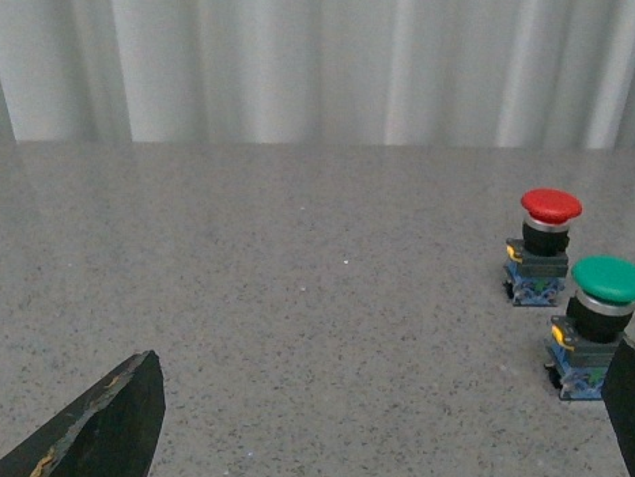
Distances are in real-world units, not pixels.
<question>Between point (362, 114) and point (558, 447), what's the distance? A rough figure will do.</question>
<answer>~496 mm.</answer>
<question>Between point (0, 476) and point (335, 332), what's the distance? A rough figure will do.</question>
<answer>~290 mm.</answer>
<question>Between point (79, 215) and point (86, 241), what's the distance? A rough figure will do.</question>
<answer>~59 mm.</answer>
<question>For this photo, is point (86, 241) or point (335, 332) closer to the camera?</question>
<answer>Point (335, 332).</answer>
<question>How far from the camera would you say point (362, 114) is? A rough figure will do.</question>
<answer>~684 mm.</answer>
